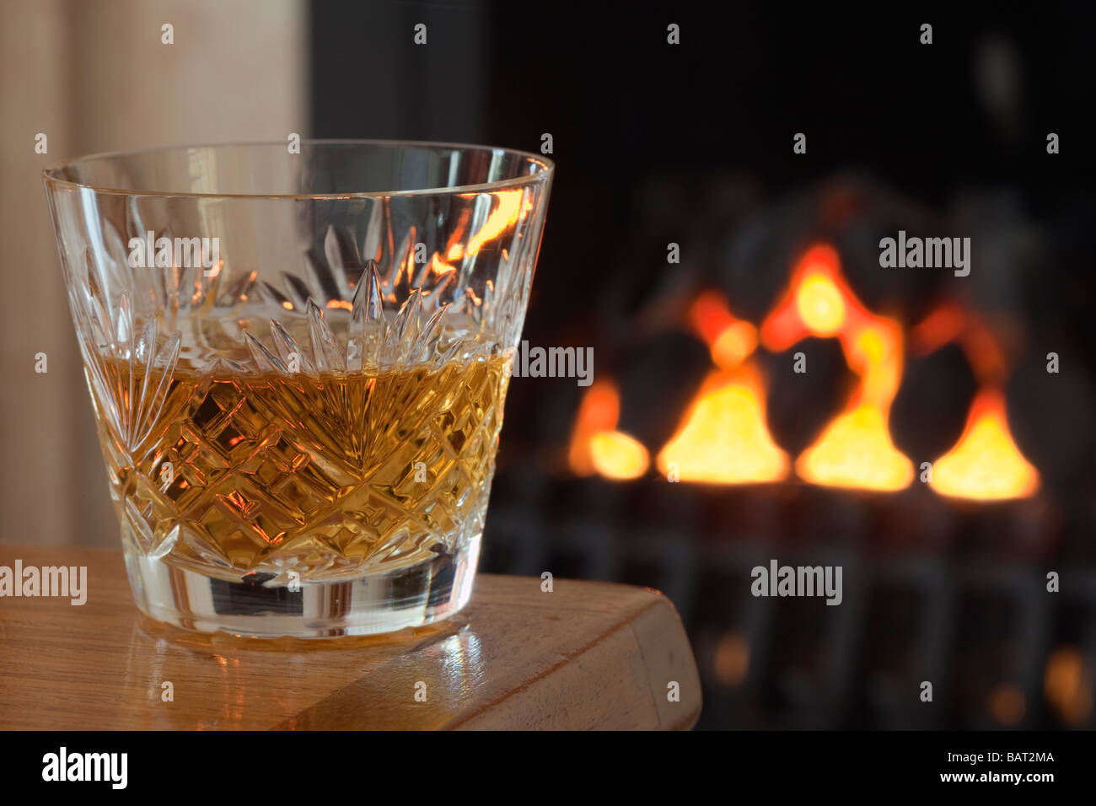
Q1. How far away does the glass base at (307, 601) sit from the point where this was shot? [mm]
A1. Around 360 millimetres.

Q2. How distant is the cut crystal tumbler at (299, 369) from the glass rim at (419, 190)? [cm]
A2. Just about 3.7 centimetres.

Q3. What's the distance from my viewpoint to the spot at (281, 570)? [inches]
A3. Approximately 14.2 inches.

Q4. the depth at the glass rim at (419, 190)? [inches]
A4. Estimated at 14.0 inches.

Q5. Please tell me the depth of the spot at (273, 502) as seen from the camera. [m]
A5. About 0.359 metres from the camera.

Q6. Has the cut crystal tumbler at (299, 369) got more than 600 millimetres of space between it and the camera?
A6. no

